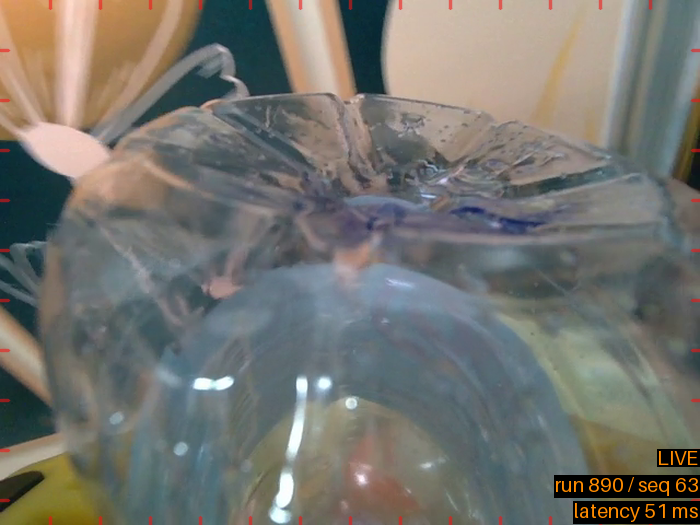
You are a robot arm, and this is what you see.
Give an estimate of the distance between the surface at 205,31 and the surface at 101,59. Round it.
about 7cm
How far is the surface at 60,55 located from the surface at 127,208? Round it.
about 19cm
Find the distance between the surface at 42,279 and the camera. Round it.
about 37cm
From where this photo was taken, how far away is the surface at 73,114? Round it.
about 30cm
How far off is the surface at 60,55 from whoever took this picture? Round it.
about 28cm
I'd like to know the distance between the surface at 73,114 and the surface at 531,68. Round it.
about 34cm
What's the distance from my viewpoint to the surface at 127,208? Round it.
about 16cm
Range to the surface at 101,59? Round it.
about 28cm
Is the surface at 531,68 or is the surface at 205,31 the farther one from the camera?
the surface at 531,68
